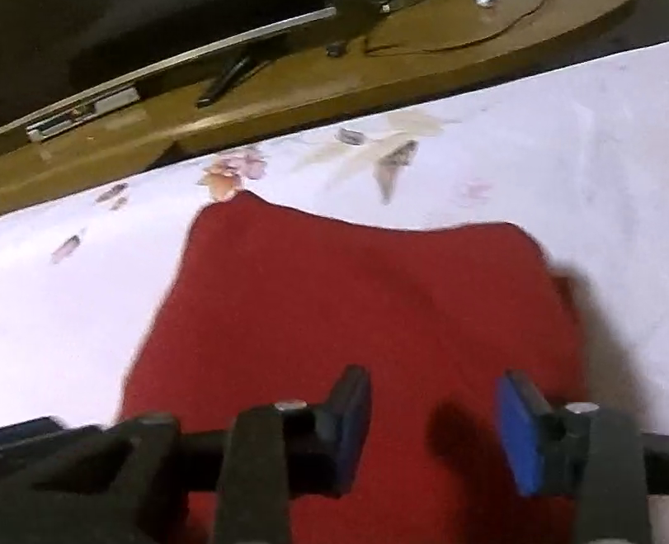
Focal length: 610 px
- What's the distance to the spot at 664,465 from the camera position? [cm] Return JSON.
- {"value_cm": 8.1}
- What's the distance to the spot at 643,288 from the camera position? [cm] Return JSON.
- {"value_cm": 26.8}
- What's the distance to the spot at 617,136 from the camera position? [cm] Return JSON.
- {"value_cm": 35.9}
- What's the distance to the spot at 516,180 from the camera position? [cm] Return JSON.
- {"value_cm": 36.3}
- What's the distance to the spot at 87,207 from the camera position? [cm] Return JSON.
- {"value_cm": 55.7}
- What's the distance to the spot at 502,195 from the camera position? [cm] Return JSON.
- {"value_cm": 35.8}
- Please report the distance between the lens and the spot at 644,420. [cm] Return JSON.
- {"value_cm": 22.0}
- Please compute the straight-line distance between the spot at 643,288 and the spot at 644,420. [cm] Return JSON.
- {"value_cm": 7.5}
